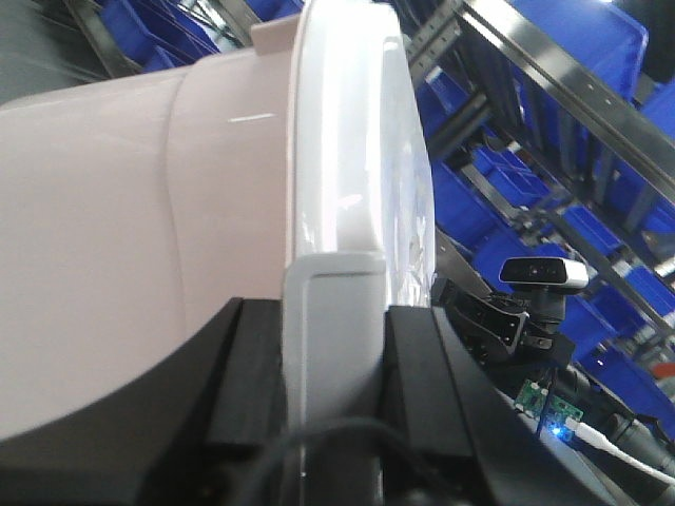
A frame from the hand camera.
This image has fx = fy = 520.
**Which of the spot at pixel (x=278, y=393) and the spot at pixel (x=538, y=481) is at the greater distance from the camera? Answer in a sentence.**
The farther one is the spot at pixel (x=278, y=393).

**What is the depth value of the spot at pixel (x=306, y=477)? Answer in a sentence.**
It's roughly 9.3 centimeters from the lens.

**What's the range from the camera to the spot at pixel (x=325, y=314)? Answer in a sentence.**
It's about 9.1 centimeters away.

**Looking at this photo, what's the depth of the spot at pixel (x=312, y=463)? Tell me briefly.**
Roughly 9.4 centimeters.

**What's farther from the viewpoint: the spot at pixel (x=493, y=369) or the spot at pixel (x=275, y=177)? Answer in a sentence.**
The spot at pixel (x=493, y=369) sits farther back.

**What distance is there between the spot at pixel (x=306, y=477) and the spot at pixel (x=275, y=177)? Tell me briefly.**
Roughly 8.7 centimeters in a straight line.

